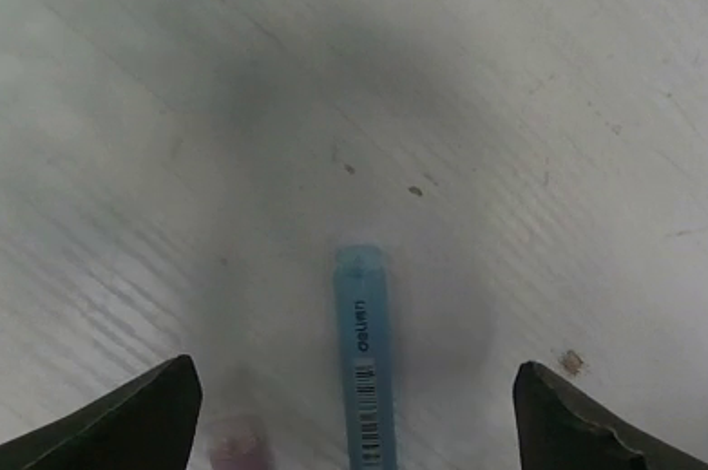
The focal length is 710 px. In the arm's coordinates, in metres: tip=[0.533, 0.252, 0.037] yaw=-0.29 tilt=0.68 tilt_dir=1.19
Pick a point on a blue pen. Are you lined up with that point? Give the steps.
Blue pen: pixel (361, 286)
Spot straight below the gripper: (353, 363)
Error right in the image: about 0.002 m
Error up in the image: about 0.017 m
Image right, in the arm's axes = (cos(yaw), sin(yaw)) = (cos(-0.29), sin(-0.29)) = (0.958, -0.286)
Image up, in the arm's axes = (-sin(yaw), cos(yaw)) = (0.286, 0.958)
Move = error right * image right + error up * image up = 0.002 * (0.958, -0.286) + 0.017 * (0.286, 0.958) = (0.007, 0.016) m
New position = tip + move = (0.533, 0.252) + (0.007, 0.016) = (0.540, 0.268) m
Length of the move = sqrt(0.007^2 + 0.016^2) = 0.017 m
Lined up (within 0.02 m)? 0.017 < 0.02, so yes
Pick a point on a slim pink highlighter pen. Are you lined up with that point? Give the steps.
Slim pink highlighter pen: pixel (241, 463)
Spot straight below the gripper: (353, 363)
Error right in the image: about -0.027 m
Error up in the image: about -0.026 m
Image right, in the arm's axes = (cos(yaw), sin(yaw)) = (cos(-0.29), sin(-0.29)) = (0.958, -0.286)
Image up, in the arm's axes = (-sin(yaw), cos(yaw)) = (0.286, 0.958)
Move = error right * image right + error up * image up = -0.027 * (0.958, -0.286) + (-0.026) * (0.286, 0.958) = (-0.033, -0.017) m
New position = tip + move = (0.533, 0.252) + (-0.033, -0.017) = (0.500, 0.235) m
Length of the move = sqrt((-0.033)^2 + (-0.017)^2) = 0.037 m
Lined up (within 0.02 m)? 0.037 >= 0.02, so no
